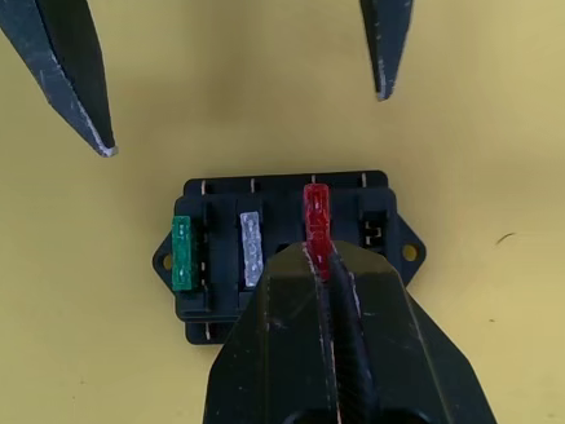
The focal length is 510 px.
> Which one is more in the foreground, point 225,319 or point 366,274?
point 366,274
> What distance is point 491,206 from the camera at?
16.0cm
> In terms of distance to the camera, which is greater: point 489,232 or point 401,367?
point 489,232
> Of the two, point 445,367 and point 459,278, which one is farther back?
point 459,278
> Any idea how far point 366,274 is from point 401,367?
1.8cm
